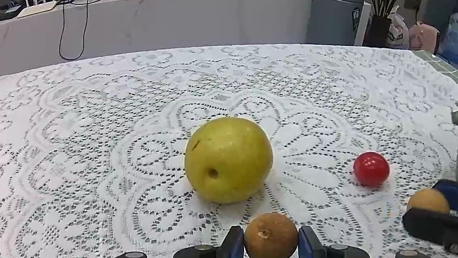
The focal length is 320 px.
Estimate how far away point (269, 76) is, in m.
0.41
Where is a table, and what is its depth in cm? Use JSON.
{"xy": [60, 138], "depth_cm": 26.3}
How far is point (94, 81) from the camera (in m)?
0.36
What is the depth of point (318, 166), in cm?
28.0
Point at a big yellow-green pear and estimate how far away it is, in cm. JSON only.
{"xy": [229, 160], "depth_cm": 20.0}
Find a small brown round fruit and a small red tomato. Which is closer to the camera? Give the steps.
Small brown round fruit: pixel (272, 239), depth ≈ 13.8 cm
Small red tomato: pixel (371, 169), depth ≈ 25.5 cm
Compare the depths: 13.8 < 25.5
Closer: small brown round fruit
